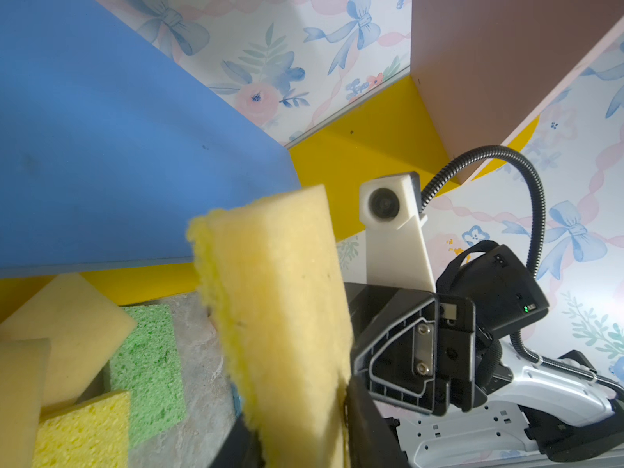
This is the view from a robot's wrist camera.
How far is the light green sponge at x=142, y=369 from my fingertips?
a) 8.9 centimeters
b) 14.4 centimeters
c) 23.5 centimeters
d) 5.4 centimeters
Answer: c)
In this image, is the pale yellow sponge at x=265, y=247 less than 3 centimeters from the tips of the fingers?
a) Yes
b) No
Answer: b)
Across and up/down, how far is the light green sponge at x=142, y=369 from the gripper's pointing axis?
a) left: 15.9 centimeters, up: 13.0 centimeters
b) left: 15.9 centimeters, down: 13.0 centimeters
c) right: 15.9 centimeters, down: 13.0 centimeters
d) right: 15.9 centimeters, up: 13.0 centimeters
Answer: b)
